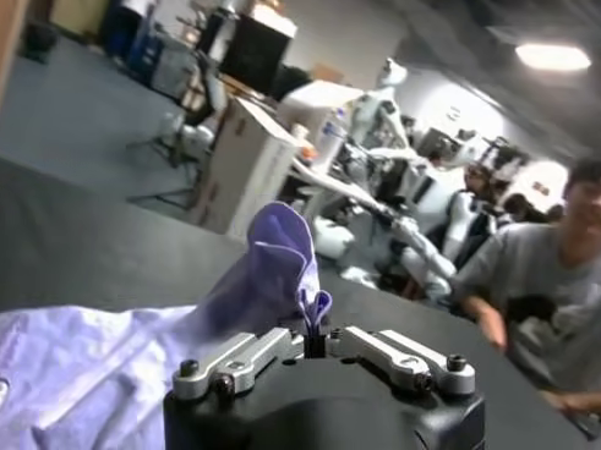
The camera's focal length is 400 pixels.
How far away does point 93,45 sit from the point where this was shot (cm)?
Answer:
659 cm.
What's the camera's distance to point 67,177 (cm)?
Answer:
233 cm.
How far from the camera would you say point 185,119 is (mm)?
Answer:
3777 mm.
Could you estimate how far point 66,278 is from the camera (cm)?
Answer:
39 cm.
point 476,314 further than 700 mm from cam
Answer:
Yes.
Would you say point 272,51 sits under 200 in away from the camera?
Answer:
Yes.
